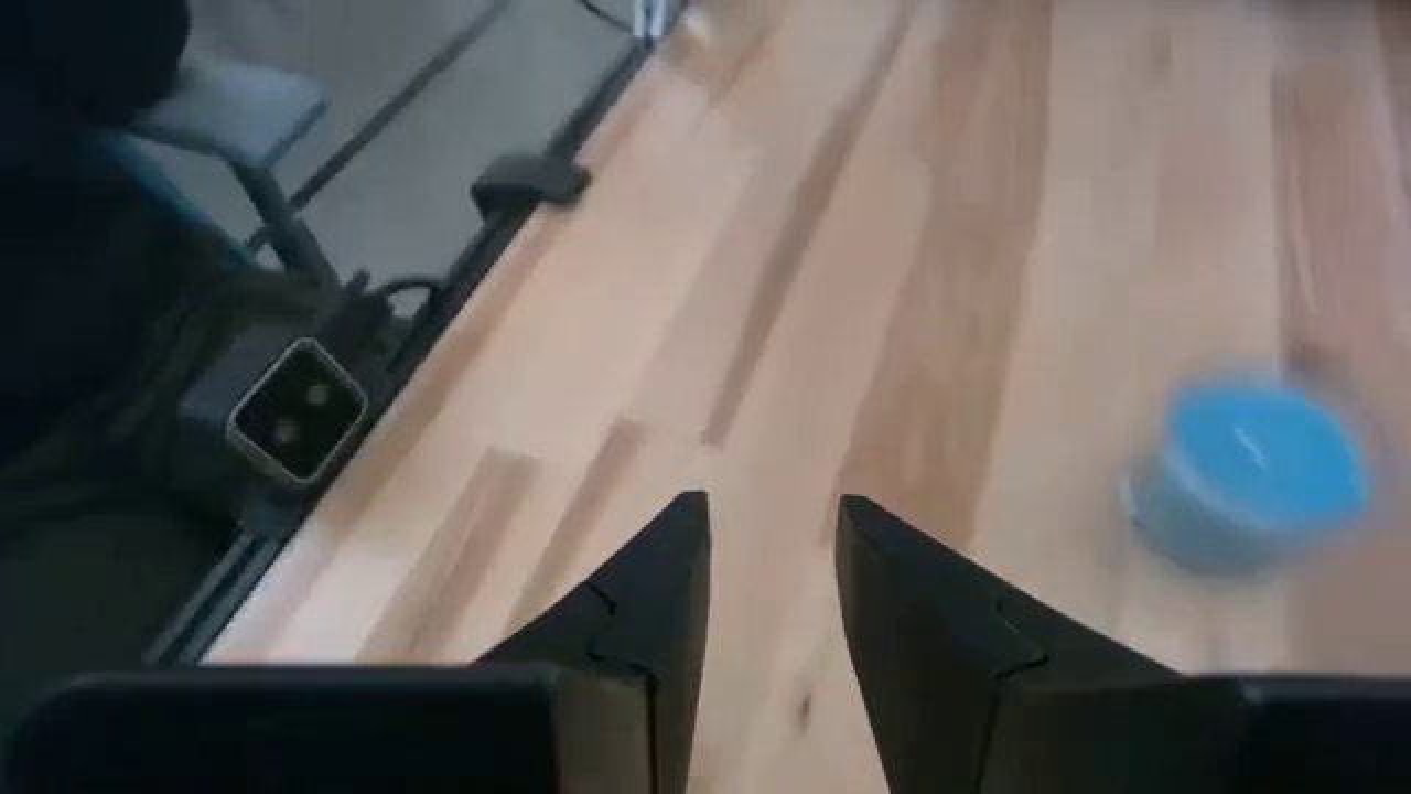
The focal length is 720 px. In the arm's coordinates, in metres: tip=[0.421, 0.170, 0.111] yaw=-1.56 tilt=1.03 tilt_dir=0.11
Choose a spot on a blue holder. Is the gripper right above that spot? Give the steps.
Blue holder: pixel (1235, 468)
Where the gripper would land: (811, 722)
Offset right in the picture ≈ 0.117 m
Offset up in the picture ≈ 0.050 m
Picture right, in the arm's axes = (cos(yaw), sin(yaw)) = (cos(-1.56), sin(-1.56)) = (0.011, -1.000)
Picture up, in the arm's axes = (-sin(yaw), cos(yaw)) = (1.000, 0.011)
Move = offset right · picture right + offset up · picture up = 0.117 · (0.011, -1.000) + 0.050 · (1.000, 0.011) = (0.051, -0.116) m
Goal = tip + move = (0.421, 0.170) + (0.051, -0.116) = (0.472, 0.054) m
Length of the move = √(0.051² + (-0.116)²) = 0.127 m
Lined up (within 0.02 m)? 0.127 ≥ 0.02, so no
